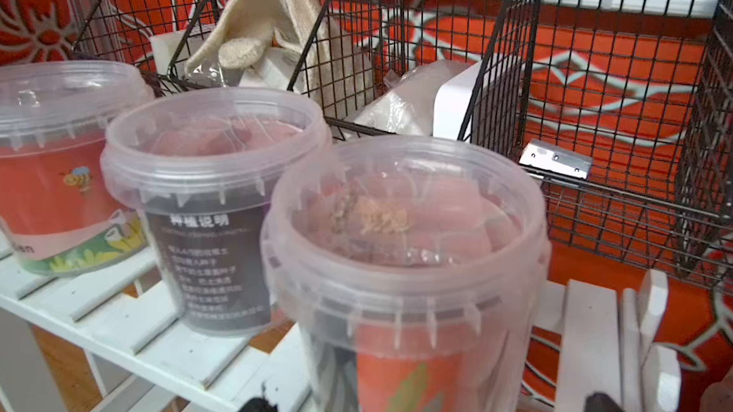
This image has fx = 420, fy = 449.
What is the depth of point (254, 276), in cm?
14.9
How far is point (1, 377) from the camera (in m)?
0.223
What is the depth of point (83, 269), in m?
0.178
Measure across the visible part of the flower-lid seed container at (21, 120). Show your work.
Physical size ≈ 8.4 cm
Edges: (34, 63), (34, 272)
Apparent size = 272 - 63 = 209 px
